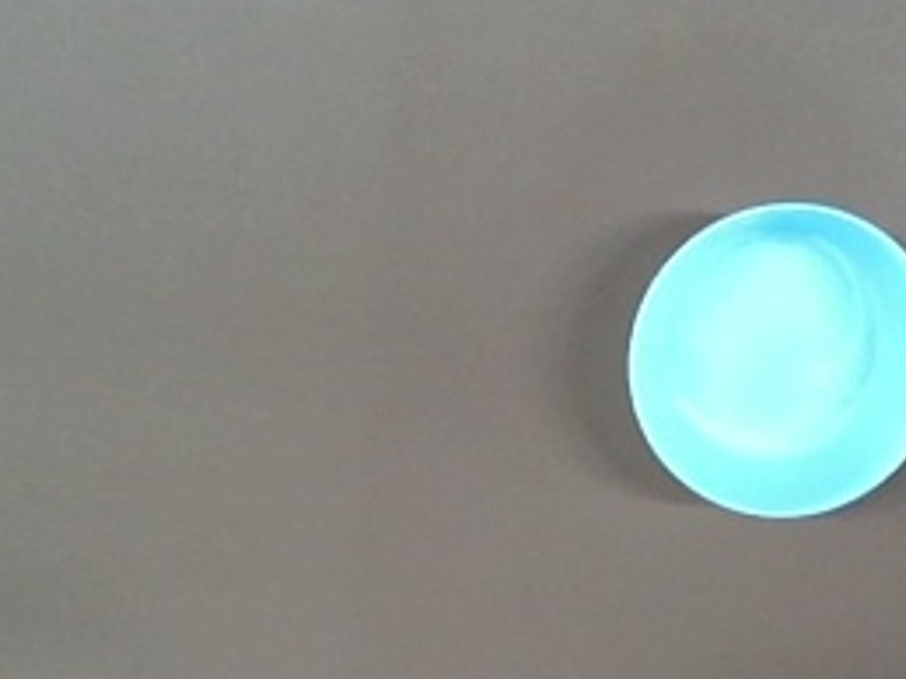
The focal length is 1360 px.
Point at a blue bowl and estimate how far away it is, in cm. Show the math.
Pixel: (785, 355)
Edges: (787, 204), (787, 516)
Apparent span = 516 - 204 = 312 px
Actual span ≈ 12.1 cm
Distance from the camera = focal length * actual span / apparent span = 1360 * 12.1 / 312 = 52.7 cm
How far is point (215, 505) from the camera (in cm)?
56.4
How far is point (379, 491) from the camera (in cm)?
56.5
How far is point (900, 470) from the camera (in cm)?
57.1
